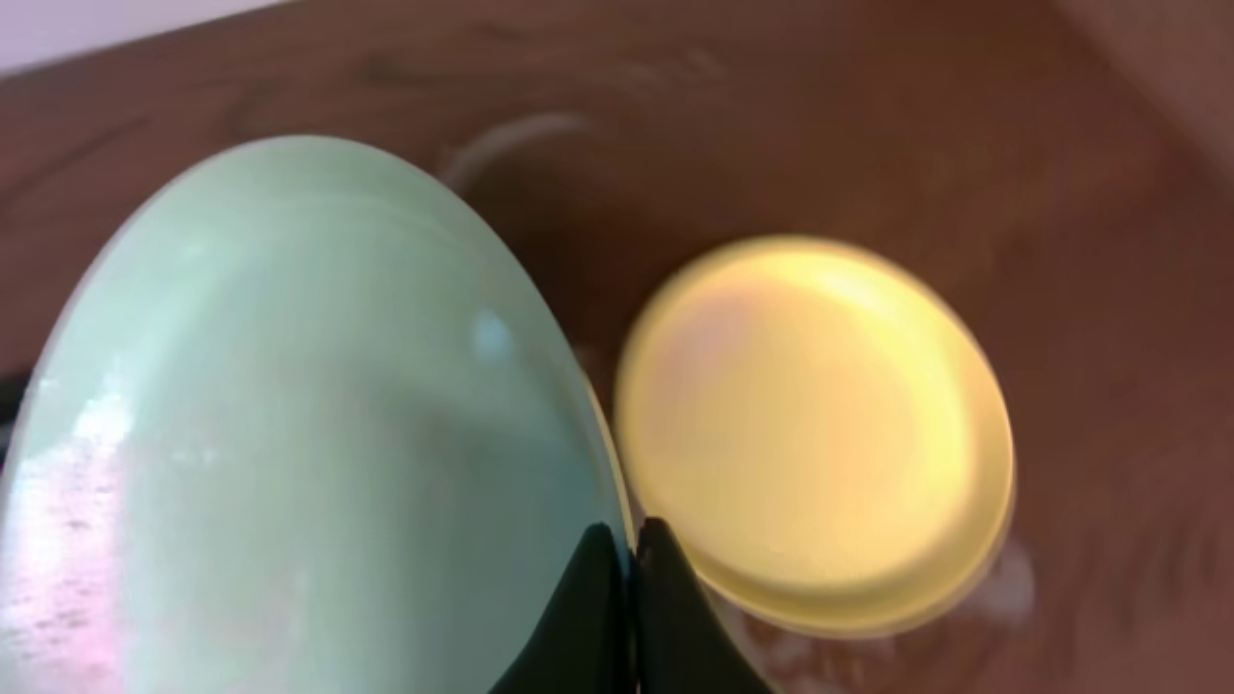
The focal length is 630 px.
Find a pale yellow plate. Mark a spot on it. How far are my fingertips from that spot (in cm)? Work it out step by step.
Where the fingertips would meet: at (610, 574), depth ~ 9.5 cm
Pale yellow plate: at (816, 432), depth ~ 30.5 cm
Ahead = object depth - fingertip depth = 30.5 - 9.5 = 21.0 cm
Right of the fingertips ~ 10.0 cm
Down from the fingertips ~ 0.8 cm
Total distance = sqrt(ahead**2 + right**2 + down**2) = sqrt(21.0**2 + 10.0**2 + 0.8**2) = 23.3 cm
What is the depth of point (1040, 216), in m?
0.360
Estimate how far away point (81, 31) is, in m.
0.367
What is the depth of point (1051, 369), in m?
0.324
